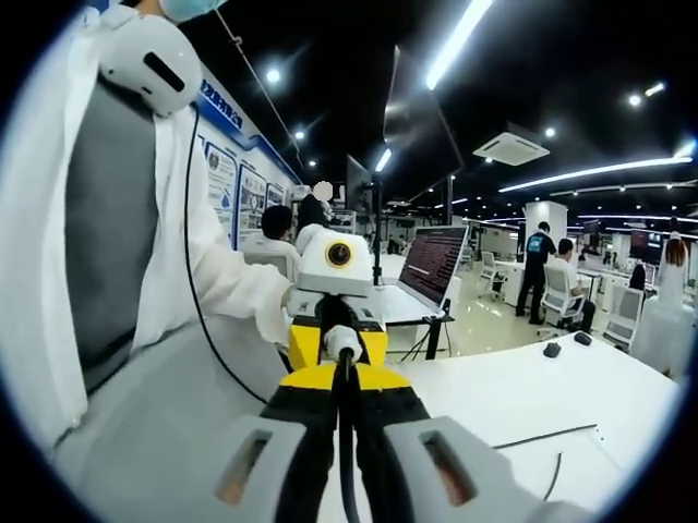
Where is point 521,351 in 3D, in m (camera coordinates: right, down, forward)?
(0.590, 0.305, 0.580)

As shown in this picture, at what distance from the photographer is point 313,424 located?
6.2 centimetres

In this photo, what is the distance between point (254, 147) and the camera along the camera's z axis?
259.6 centimetres

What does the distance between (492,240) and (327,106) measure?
4.76 meters

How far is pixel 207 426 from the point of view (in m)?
0.18

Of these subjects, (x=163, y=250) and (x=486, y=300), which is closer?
(x=163, y=250)

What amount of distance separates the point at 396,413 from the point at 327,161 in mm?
4949

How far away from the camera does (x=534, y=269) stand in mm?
2549

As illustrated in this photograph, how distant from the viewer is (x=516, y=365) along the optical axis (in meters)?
0.51

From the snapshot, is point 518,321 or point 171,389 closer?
point 171,389

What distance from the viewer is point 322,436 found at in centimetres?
5.9

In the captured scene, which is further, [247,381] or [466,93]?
[466,93]

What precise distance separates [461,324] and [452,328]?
24.7 centimetres

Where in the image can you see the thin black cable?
(347, 447)

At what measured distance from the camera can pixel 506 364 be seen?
20.50 inches

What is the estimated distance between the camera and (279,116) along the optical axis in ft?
9.06

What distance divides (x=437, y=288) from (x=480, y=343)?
216.5cm

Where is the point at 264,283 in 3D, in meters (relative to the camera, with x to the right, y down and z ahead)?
(-0.129, 0.033, 0.332)
